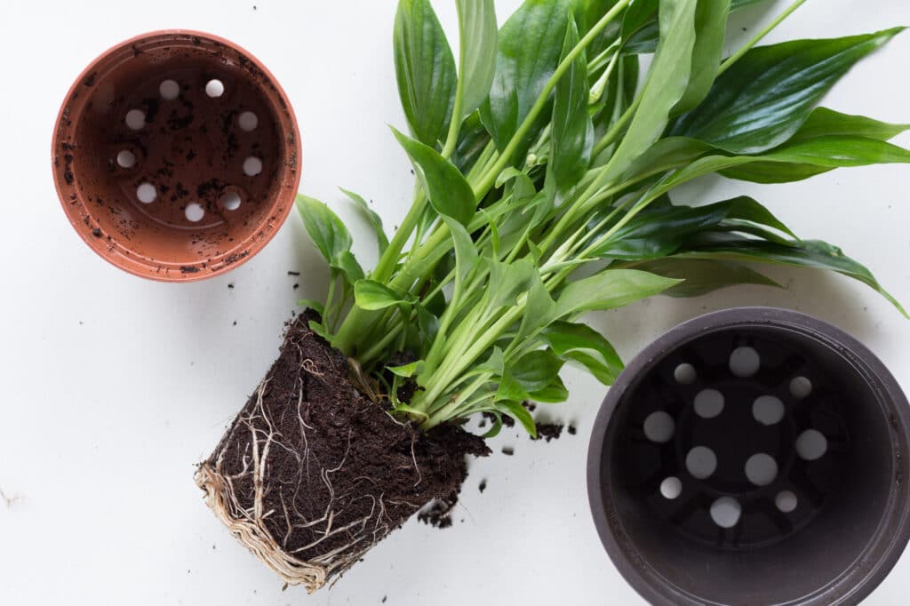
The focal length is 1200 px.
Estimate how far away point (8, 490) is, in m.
0.61
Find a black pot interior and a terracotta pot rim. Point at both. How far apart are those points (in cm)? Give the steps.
Black pot interior: at (748, 467), depth ~ 60.4 cm
Terracotta pot rim: at (195, 267), depth ~ 56.1 cm
Difference across the image ~ 28.7 cm
Depth difference = 60.4 - 56.1 = 4.3 cm
Total distance = sqrt(difference across the image**2 + depth difference**2) = sqrt(28.7**2 + 4.3**2) = 29.0 cm
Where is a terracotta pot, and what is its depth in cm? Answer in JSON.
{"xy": [177, 155], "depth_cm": 59.5}
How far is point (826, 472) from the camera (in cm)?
59.0
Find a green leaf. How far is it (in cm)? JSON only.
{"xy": [772, 91], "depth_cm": 53.2}
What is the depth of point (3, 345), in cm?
61.1
